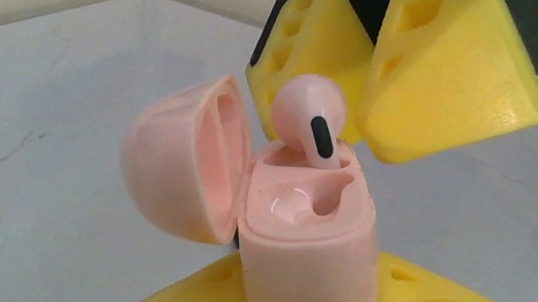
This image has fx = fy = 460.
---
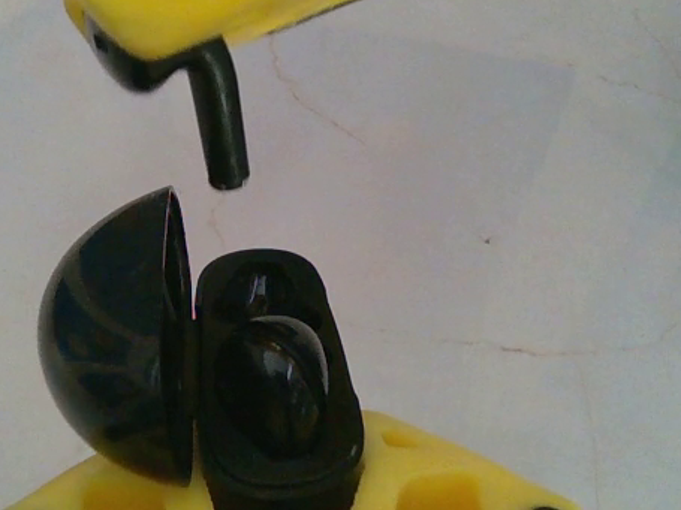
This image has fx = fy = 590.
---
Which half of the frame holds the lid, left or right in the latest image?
left
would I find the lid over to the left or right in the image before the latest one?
left
